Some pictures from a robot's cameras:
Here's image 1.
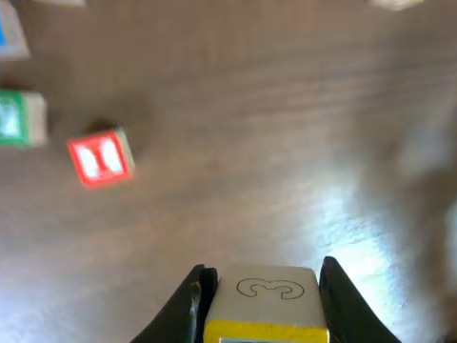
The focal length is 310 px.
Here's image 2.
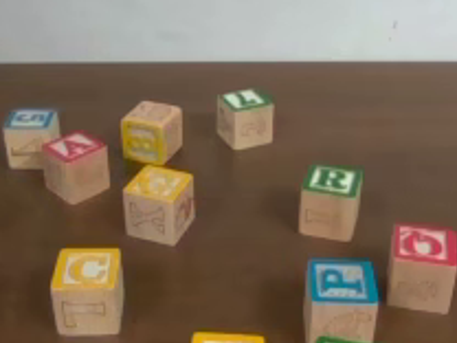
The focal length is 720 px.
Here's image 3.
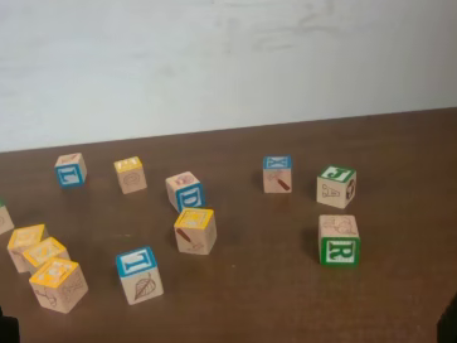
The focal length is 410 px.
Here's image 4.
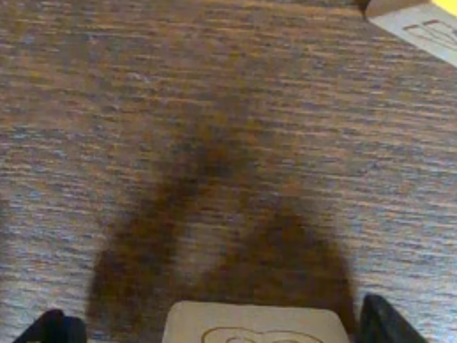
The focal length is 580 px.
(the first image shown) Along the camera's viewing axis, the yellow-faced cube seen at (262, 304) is 7.2 cm out.
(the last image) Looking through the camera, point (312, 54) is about 9.6 cm away.
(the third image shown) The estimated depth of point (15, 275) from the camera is 37.3 cm.
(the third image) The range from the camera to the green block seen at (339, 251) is 34.0 cm.
